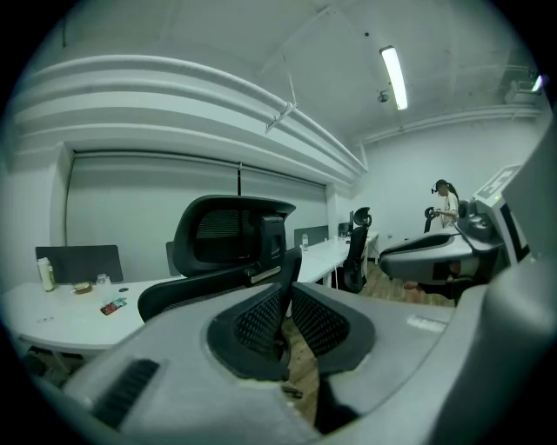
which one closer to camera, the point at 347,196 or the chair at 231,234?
chair at 231,234

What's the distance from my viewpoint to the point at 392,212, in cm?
224.6

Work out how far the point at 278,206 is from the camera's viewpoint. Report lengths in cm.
29.5

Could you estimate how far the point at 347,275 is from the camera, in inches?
42.9

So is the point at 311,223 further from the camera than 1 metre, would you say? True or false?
True.

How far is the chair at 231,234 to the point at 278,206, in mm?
120

